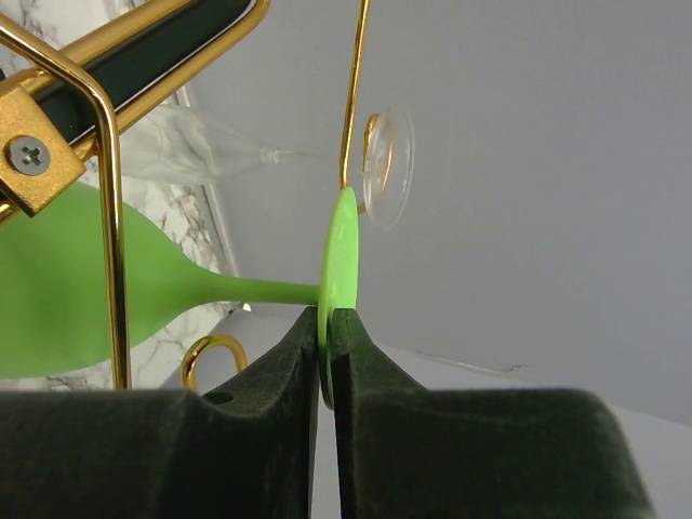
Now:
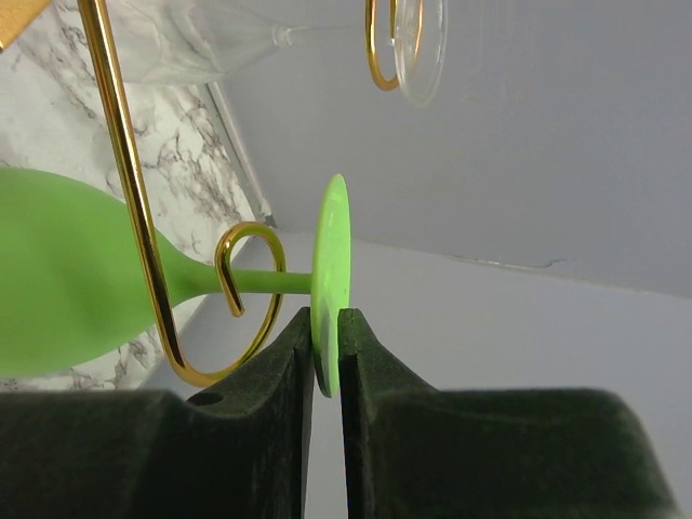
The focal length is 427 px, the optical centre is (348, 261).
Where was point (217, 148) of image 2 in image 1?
[201, 232]
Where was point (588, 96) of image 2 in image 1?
[542, 221]
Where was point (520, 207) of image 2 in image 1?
[483, 312]
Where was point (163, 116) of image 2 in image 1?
[154, 200]
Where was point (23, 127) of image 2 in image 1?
hidden
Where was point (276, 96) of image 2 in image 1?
[262, 191]
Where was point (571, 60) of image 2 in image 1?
[526, 189]
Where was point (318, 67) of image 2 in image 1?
[304, 171]
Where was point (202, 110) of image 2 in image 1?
[192, 197]
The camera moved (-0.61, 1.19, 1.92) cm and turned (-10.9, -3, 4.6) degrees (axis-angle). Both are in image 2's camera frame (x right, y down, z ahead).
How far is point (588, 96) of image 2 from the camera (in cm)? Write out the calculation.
In image 1: (542, 221)
Lens distortion: small
Without the rotation = (542, 221) rotated by (10.9, 3, -4.6) degrees = (571, 117)
Shift in y = 117 - 96 = 21 px
Pixels from centre = 117 - 261 = -144 px
Depth = (focal length · move down - pixels from centre · move ahead) / shift = (427 · 1.19 - (-144) · 1.92) / 21 = (508.13 - (-276.48)) / 21 = 784.61 / 21 = 37.4 cm
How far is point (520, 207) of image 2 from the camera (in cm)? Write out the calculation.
In image 1: (483, 312)
Lens distortion: small
Without the rotation = (483, 312) rotated by (10.9, 3, -4.6) degrees = (508, 219)
Shift in x = 508 - 520 = -12 px
Pixels from centre = 508 - 348 = 160 px
Depth = (focal length · move right - pixels from centre · move ahead) / shift = (427 · (-0.61) - 160 · 1.92) / (-12) = (-260.47 - 307.2) / (-12) = -567.67 / (-12) = 47.3 cm
